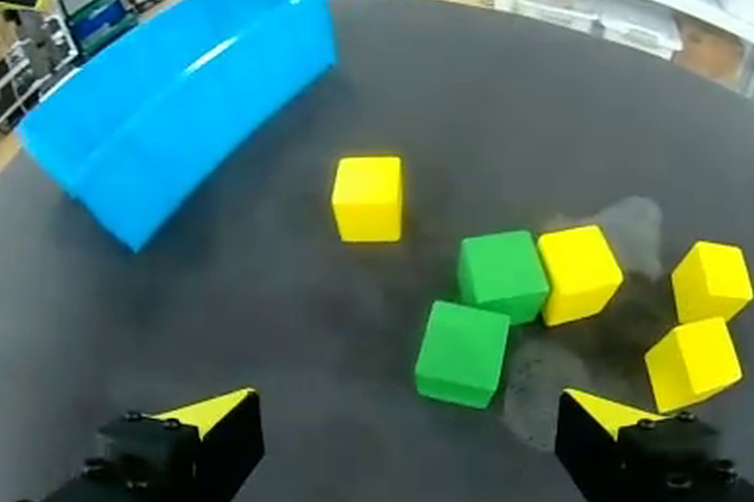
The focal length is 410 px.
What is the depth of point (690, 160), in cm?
23.7
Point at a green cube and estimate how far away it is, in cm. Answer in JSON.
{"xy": [464, 339], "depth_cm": 14.2}
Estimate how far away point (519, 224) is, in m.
0.208
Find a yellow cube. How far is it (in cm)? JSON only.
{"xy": [581, 267], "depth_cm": 15.8}
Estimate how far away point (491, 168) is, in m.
0.231
